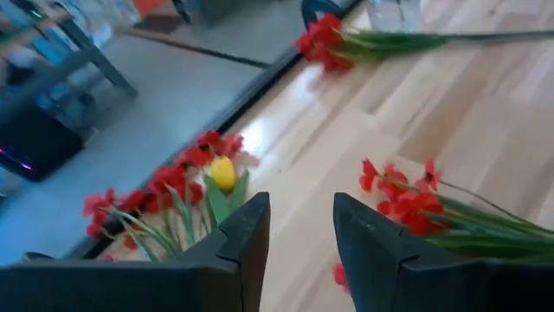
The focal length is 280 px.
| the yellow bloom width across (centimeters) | 4.2 |
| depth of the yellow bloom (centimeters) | 33.8 |
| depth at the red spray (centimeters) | 23.8 |
